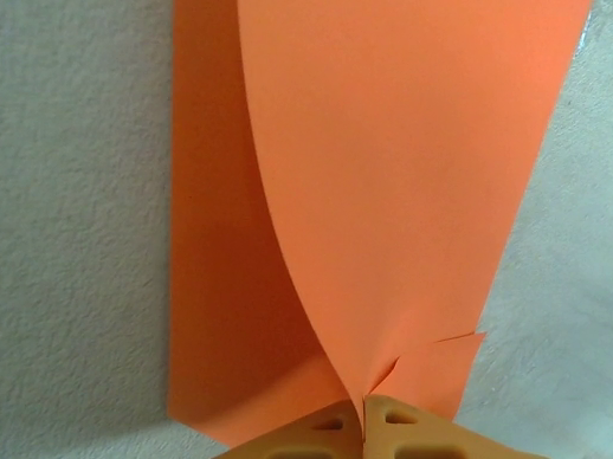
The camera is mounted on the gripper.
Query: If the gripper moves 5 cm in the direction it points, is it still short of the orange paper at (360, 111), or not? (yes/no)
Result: No
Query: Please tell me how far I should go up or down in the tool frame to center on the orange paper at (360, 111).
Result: Up 5.7 cm
